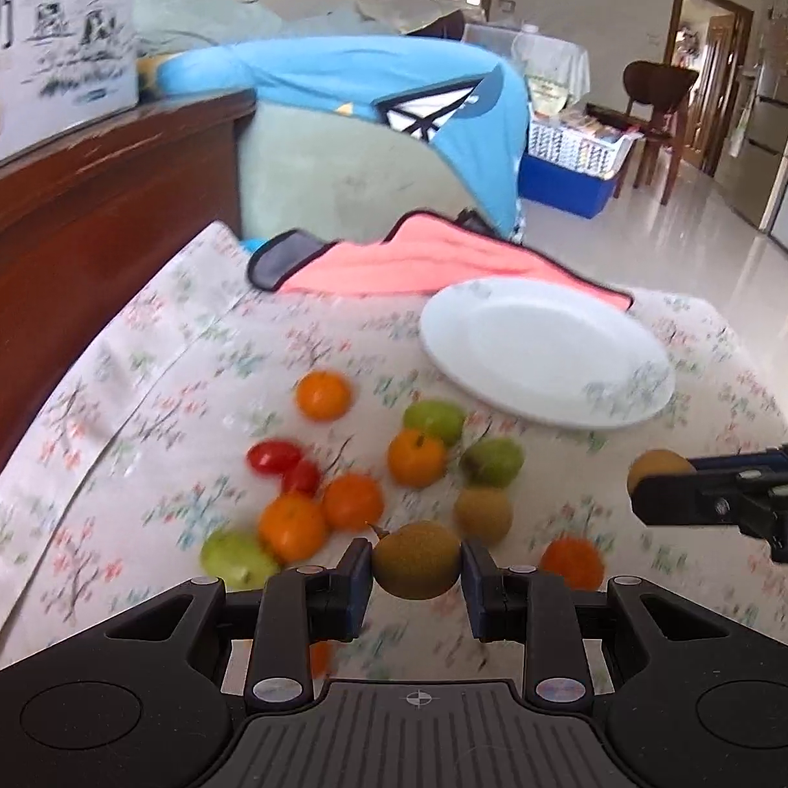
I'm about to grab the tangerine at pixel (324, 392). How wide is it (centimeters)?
3.4 cm
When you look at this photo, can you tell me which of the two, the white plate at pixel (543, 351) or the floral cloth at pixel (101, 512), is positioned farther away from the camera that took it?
The white plate
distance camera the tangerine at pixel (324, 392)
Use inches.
11.0 in
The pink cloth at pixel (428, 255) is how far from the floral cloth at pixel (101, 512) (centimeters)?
34.2 cm
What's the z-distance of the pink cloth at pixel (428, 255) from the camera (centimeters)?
42.4 cm
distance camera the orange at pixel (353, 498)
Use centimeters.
22.8 cm
